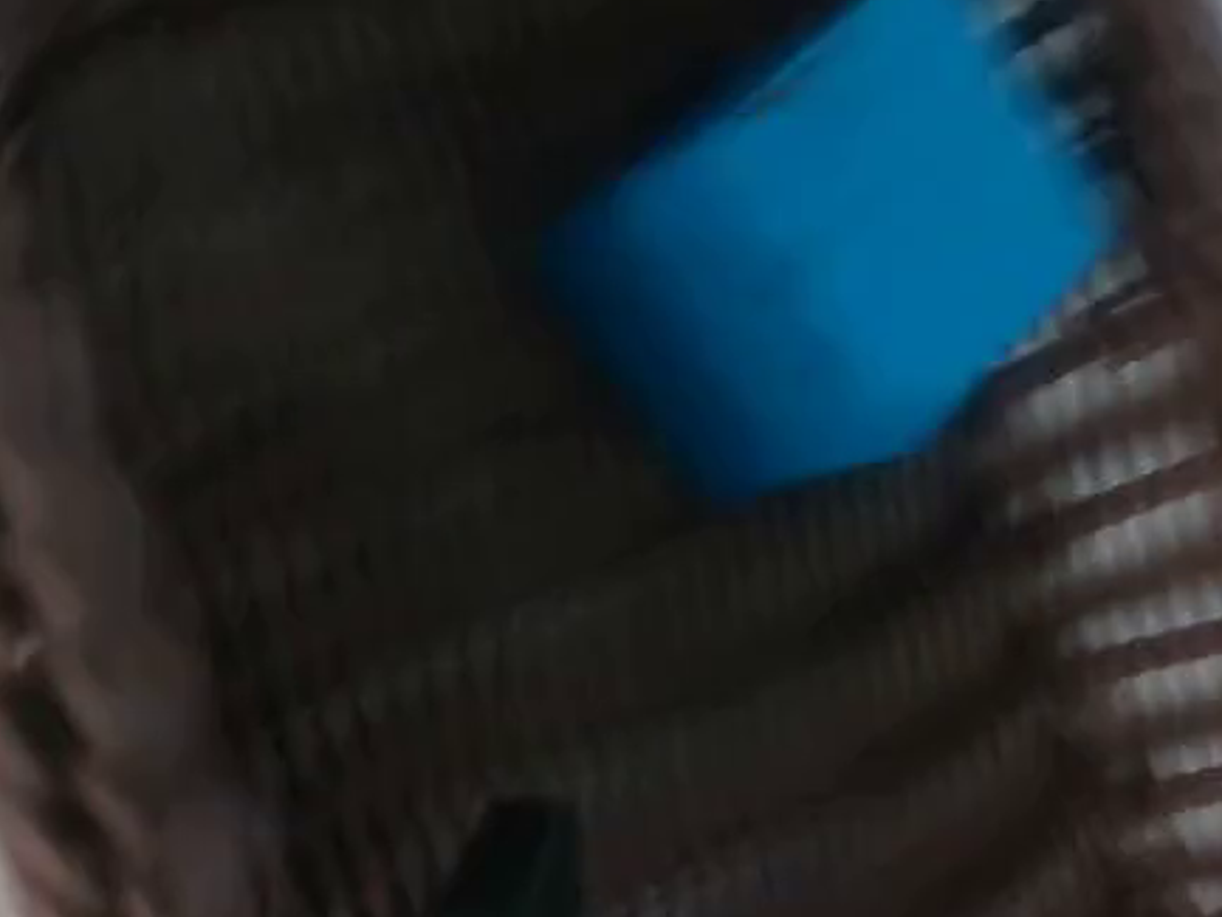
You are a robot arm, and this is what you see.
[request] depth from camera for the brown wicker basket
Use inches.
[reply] 11.4 in
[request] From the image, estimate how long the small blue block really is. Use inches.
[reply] 2.9 in
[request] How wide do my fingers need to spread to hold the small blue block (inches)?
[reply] 2.0 in
